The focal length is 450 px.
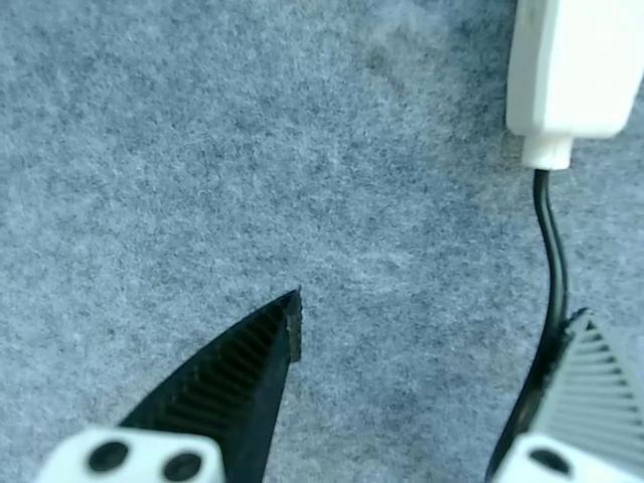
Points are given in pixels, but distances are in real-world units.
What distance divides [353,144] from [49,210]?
0.110m

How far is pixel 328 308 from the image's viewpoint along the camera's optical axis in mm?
151

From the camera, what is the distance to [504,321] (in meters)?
0.140

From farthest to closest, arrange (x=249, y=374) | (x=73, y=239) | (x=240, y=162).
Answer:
(x=73, y=239) > (x=240, y=162) > (x=249, y=374)

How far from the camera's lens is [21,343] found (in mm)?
181

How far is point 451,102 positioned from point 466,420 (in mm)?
103

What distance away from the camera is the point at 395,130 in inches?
5.13

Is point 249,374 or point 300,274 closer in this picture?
point 249,374

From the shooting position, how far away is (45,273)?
16.9 cm

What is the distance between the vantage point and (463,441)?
0.156 metres

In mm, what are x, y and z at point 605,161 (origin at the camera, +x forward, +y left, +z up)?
(122, -76, 22)

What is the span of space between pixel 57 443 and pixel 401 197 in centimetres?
17.8

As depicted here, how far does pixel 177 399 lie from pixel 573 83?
0.332 ft

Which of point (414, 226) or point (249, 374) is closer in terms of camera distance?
point (249, 374)

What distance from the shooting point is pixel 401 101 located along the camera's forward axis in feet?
0.418

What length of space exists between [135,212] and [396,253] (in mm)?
89

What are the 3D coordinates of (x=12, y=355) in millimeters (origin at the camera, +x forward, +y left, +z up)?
(184, 125, -46)

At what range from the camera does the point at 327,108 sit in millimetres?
132

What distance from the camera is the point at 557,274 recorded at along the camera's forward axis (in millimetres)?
110

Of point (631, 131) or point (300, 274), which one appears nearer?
point (631, 131)

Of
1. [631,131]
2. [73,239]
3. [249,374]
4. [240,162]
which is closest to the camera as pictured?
[249,374]

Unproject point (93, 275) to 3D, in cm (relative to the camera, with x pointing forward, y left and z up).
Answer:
(16.5, 8.3, -1.2)

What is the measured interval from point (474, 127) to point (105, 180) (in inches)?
4.67
